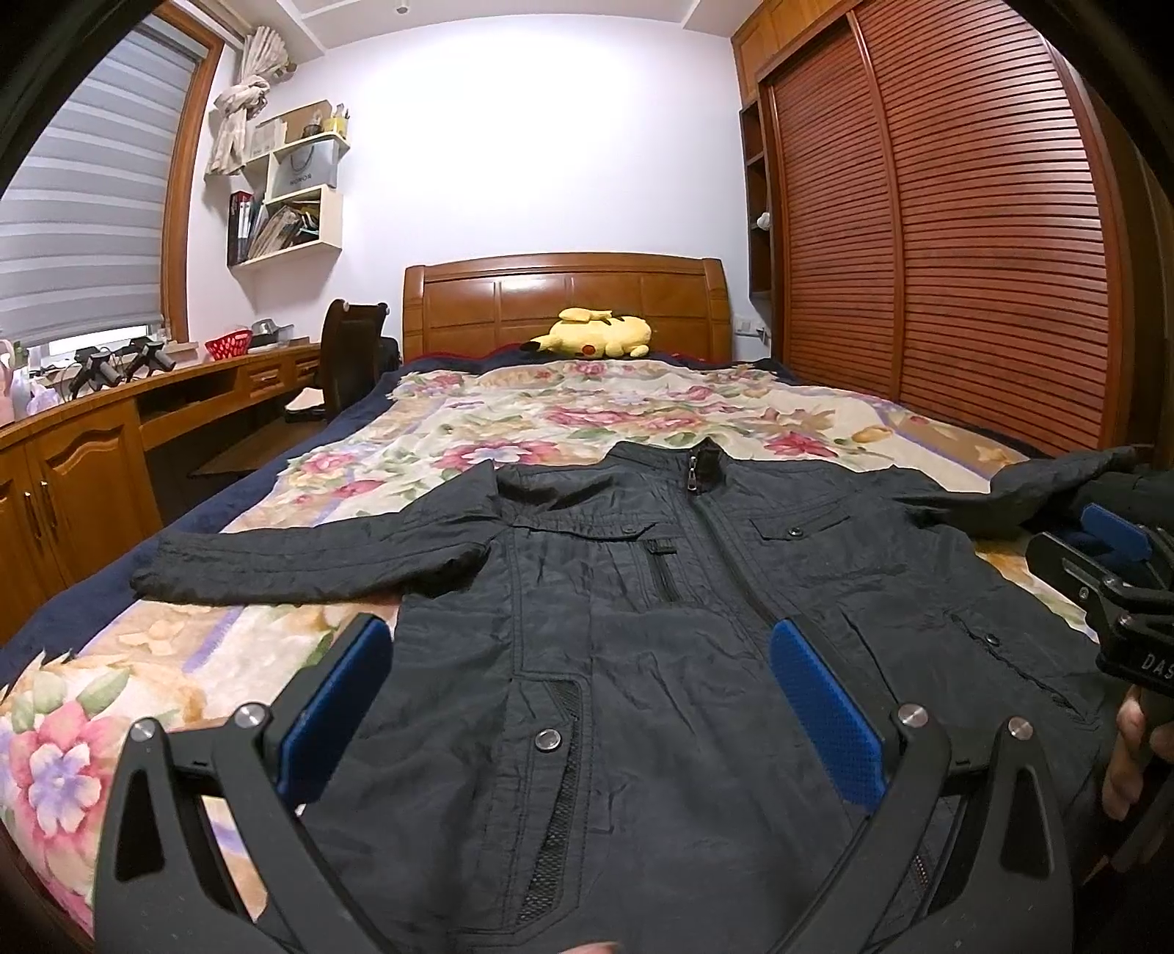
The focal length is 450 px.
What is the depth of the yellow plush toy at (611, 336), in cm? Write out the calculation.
Real span ~ 39.5 cm
Opposite edges: (549, 329), (651, 341)
Span in pixels = sqrt((651 - 549)**2 + (341 - 329)**2) = 103 px
Depth = focal length * real span / span in pixels = 450 * 39.5 / 103 = 172.6 cm
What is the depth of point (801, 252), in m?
1.407
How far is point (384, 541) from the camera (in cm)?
41.3
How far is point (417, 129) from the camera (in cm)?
153.6
